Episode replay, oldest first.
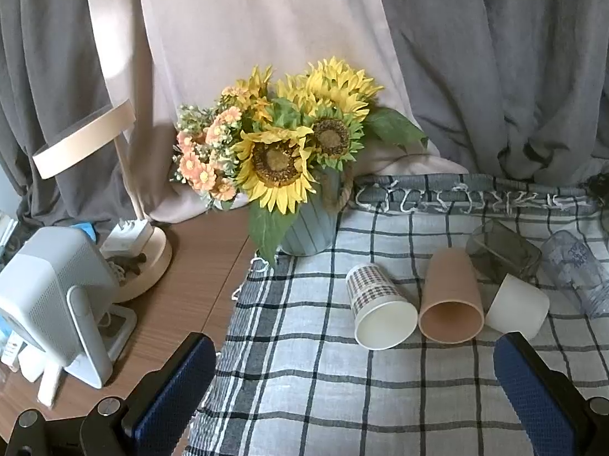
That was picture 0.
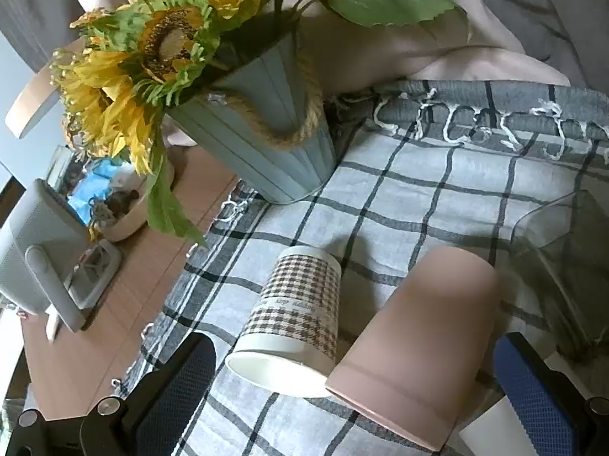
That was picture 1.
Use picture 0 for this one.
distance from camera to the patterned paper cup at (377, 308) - 14in
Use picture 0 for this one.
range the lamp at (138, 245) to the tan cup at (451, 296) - 20in
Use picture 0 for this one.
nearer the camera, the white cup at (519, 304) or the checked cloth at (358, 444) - the checked cloth
